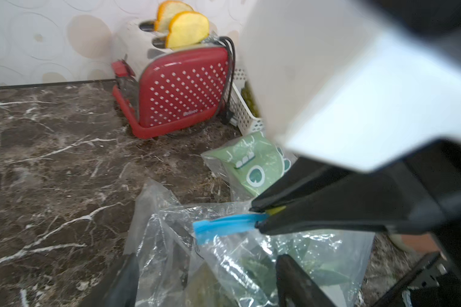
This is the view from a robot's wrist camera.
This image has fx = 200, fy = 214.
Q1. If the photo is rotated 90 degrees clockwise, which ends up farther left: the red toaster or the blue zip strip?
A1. the blue zip strip

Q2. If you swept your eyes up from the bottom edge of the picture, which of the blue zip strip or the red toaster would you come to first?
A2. the blue zip strip

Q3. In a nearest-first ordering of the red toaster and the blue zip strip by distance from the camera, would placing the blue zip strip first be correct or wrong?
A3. correct

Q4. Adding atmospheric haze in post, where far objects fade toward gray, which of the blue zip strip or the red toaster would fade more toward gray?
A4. the red toaster

